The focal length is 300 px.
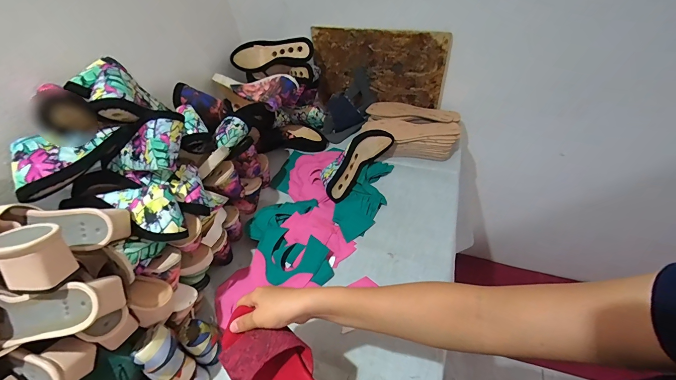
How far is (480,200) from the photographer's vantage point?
114.7 cm

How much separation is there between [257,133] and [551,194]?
987 mm

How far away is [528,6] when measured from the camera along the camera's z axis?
405 mm

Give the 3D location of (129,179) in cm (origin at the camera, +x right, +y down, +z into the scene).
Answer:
(-37.3, -1.9, 54.4)

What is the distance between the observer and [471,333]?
32.3 centimetres

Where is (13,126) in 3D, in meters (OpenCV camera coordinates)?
(-0.507, -0.100, 0.477)

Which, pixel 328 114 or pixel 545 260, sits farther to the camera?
pixel 545 260

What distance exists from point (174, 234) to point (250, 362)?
22.9 centimetres

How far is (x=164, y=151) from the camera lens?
19.35 inches

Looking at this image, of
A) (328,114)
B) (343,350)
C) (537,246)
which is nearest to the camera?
(343,350)

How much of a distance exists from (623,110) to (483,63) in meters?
0.375

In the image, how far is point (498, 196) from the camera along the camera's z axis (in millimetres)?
1116

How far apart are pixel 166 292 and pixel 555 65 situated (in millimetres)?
809

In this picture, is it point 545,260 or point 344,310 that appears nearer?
point 344,310

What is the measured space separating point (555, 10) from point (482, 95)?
1.157 ft

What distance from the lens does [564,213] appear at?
1.092 meters

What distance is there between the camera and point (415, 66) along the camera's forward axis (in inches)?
32.87

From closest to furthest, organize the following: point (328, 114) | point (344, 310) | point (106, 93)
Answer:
point (344, 310), point (106, 93), point (328, 114)

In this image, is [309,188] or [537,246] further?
[537,246]

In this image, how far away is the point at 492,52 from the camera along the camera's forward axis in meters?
0.592

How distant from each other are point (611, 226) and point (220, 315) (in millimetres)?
1297

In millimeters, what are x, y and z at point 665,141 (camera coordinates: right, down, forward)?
(836, -124, 777)

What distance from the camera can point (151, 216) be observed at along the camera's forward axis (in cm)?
46.7
